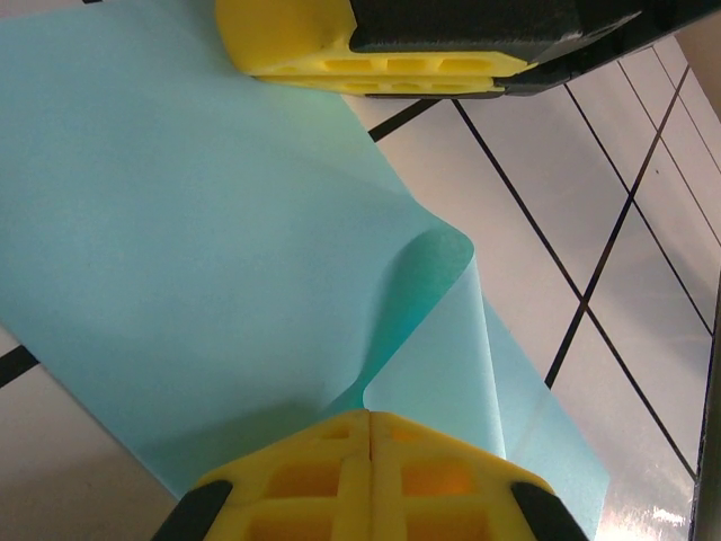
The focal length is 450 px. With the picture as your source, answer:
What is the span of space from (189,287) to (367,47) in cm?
5.6

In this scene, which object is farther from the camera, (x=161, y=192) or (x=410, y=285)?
(x=410, y=285)

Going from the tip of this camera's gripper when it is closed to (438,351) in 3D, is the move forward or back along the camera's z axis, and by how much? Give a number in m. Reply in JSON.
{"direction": "forward", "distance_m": 0.025}

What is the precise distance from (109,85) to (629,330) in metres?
0.211

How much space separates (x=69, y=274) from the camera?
0.253 feet

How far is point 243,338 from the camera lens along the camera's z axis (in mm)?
92

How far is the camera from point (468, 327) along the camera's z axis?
0.126 m

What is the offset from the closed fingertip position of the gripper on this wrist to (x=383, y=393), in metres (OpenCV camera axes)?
(0.005, -0.005, 0.013)

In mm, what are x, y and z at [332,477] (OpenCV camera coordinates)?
(-4, 33, 72)

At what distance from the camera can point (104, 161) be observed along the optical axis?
85 millimetres

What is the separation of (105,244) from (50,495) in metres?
0.042

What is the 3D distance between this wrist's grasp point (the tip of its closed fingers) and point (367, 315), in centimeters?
3.0

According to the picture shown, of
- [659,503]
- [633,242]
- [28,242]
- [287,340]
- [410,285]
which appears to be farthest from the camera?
[633,242]

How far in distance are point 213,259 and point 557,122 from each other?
186 mm

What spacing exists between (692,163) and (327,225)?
0.350m

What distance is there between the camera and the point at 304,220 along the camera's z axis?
110 mm

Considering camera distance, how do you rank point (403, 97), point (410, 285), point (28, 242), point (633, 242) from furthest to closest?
point (633, 242) → point (403, 97) → point (410, 285) → point (28, 242)

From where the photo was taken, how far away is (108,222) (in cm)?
8.3

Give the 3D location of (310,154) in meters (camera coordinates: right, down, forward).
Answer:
(-0.013, -0.031, 0.116)

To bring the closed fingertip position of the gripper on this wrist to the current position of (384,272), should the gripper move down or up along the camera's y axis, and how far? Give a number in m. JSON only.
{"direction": "up", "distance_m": 0.034}

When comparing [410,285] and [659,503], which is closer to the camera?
[410,285]

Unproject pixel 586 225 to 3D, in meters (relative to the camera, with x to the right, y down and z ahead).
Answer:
(0.103, -0.021, 0.200)

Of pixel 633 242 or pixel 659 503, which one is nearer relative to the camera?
pixel 659 503

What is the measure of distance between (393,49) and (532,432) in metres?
0.119

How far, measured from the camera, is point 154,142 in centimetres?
9.3

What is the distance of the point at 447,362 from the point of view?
119 mm

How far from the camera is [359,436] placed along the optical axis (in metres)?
0.078
